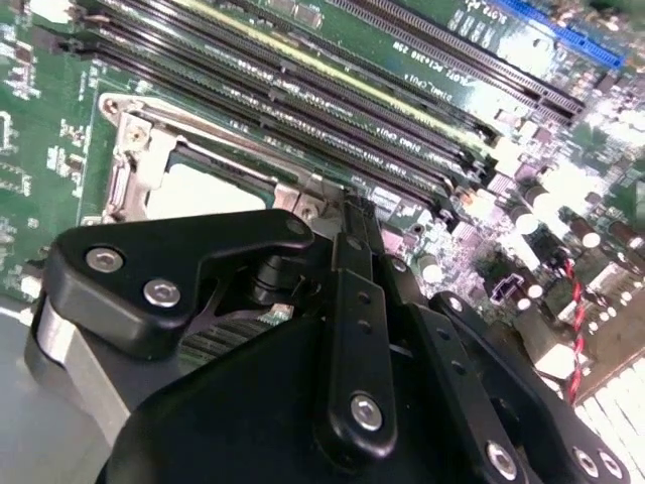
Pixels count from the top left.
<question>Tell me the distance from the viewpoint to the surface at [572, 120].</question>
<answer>roughly 12.8 centimetres</answer>
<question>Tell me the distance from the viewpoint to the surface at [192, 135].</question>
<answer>roughly 14.6 centimetres</answer>
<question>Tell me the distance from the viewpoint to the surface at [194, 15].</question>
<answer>roughly 12.6 centimetres</answer>
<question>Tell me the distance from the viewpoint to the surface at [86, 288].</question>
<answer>roughly 6.8 centimetres</answer>
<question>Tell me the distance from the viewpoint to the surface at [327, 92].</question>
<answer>roughly 13.6 centimetres</answer>
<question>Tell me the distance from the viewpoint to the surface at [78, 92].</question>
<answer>roughly 14.4 centimetres</answer>
